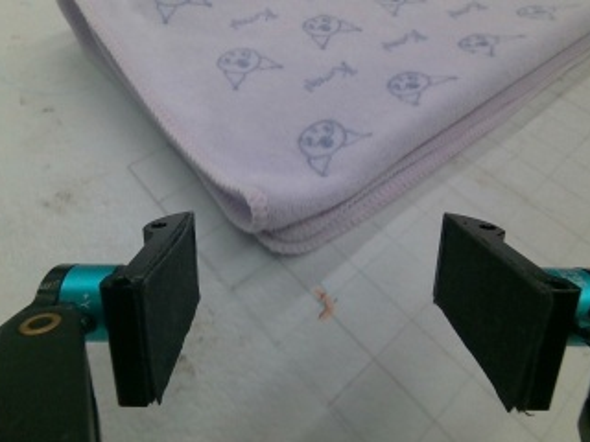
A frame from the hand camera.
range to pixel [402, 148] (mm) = 173
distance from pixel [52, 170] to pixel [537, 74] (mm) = 248
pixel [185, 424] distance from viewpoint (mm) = 112
